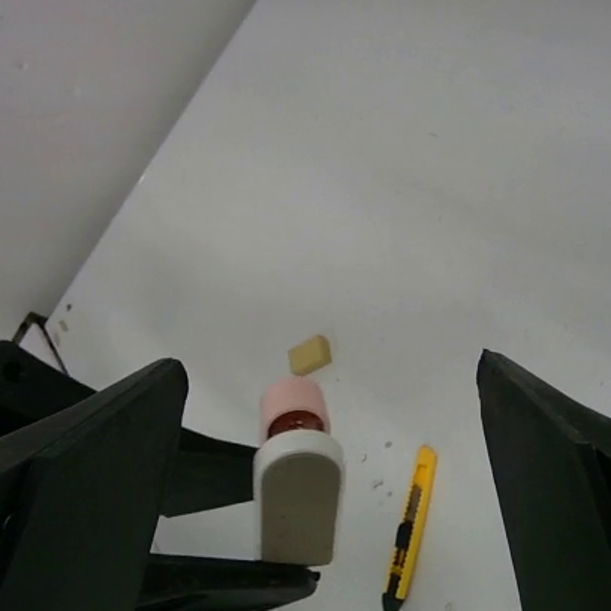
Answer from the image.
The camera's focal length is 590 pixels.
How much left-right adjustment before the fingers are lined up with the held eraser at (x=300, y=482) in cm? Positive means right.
-1.0
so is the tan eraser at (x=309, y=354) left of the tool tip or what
Yes
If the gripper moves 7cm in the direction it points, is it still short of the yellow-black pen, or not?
No
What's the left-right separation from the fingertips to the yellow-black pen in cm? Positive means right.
4.2
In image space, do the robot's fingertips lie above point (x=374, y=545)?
Yes
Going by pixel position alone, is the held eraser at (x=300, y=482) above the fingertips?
No
